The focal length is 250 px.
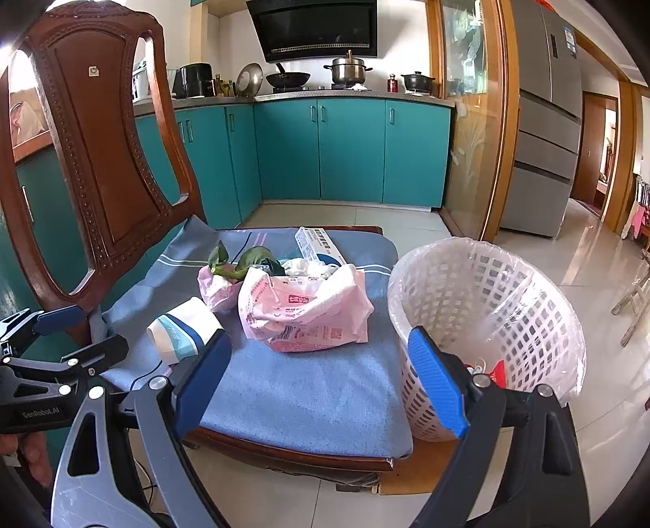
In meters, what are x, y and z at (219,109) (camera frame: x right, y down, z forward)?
(-0.515, -0.782, 1.014)

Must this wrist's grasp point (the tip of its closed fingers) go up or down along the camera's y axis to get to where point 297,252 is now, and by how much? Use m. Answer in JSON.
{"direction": "up", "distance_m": 0.055}

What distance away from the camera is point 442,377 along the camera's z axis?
7.7 centimetres

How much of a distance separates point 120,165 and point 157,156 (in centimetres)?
52.0

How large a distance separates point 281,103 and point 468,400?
1.678m

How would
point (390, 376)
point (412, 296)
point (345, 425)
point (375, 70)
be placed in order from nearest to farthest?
point (345, 425) < point (390, 376) < point (412, 296) < point (375, 70)

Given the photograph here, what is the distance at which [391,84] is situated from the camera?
1.495 m

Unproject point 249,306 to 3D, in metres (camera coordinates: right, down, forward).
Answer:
(-0.070, 0.041, 0.232)

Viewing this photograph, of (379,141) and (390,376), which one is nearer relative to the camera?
(390,376)

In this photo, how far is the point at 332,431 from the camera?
0.184 meters

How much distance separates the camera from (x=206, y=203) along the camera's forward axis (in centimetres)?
108.0

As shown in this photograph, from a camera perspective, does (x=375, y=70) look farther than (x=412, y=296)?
Yes

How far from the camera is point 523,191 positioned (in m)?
1.194

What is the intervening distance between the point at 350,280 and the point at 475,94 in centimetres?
135.4

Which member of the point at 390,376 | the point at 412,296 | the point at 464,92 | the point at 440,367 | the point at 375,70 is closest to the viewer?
the point at 440,367

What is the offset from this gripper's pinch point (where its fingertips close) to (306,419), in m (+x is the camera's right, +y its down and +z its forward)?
(-0.015, 0.105, 0.065)

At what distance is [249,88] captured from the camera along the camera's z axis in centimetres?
142.3

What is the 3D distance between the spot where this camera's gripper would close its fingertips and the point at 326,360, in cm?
13.9

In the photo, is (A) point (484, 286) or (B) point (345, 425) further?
(A) point (484, 286)

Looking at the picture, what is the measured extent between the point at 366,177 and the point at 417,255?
4.495 ft

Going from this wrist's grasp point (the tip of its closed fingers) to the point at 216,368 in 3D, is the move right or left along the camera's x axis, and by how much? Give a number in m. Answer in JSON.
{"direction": "left", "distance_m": 0.046}

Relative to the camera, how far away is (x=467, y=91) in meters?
0.997

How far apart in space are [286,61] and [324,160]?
3.167 ft

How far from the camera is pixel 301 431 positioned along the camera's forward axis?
184 millimetres

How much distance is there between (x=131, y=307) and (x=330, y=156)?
145.3 cm

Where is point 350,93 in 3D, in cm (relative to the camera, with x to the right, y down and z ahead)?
(17.0, -101.4, 123.7)

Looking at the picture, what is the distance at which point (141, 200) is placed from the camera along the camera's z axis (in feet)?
1.135
